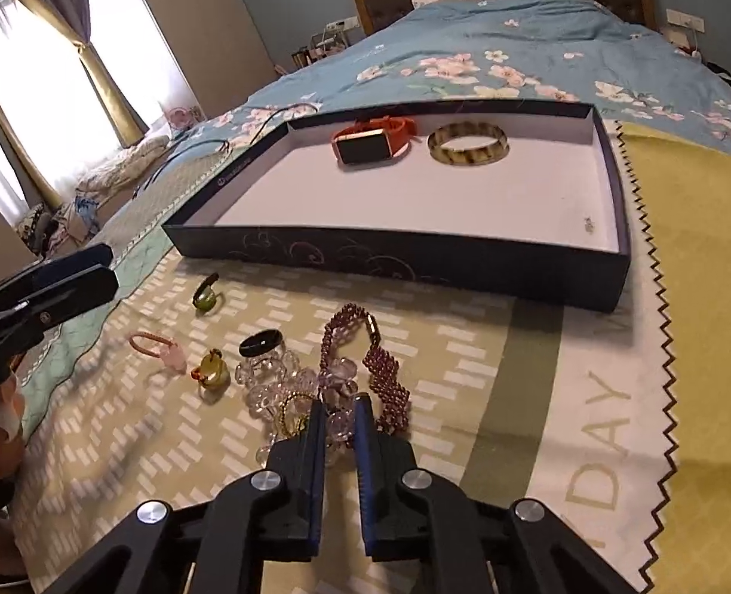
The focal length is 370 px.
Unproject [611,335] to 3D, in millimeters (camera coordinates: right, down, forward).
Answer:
(101, 14, 125)

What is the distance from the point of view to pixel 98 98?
173.1 cm

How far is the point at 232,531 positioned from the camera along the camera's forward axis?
0.056 metres

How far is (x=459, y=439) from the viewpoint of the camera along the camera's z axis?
0.118 m

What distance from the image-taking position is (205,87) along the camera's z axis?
208.0 centimetres

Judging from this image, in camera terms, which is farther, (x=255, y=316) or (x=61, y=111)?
(x=61, y=111)

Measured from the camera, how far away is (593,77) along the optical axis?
0.612 metres

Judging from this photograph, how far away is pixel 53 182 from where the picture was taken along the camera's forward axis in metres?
1.630

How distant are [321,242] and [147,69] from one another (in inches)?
110.90

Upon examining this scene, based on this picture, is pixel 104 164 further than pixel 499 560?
Yes

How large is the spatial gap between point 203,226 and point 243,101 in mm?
2712

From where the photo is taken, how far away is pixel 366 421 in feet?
0.331

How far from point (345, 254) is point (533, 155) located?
0.530ft

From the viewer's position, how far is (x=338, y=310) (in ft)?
0.587

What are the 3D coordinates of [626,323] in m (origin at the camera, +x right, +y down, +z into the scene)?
(0.111, 0.009, 0.126)

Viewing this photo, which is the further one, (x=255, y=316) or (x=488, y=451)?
(x=255, y=316)

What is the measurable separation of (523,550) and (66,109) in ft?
9.171

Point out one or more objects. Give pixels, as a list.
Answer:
- yellow cloth (722,297)
